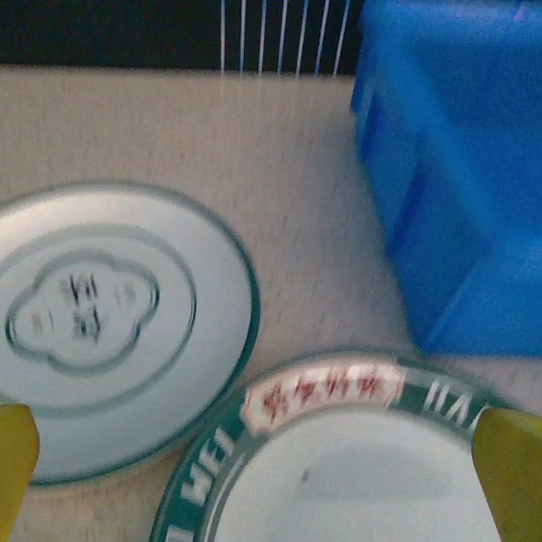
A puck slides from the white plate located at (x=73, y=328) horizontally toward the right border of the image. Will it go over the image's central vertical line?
yes
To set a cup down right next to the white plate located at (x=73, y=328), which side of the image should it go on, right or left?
left
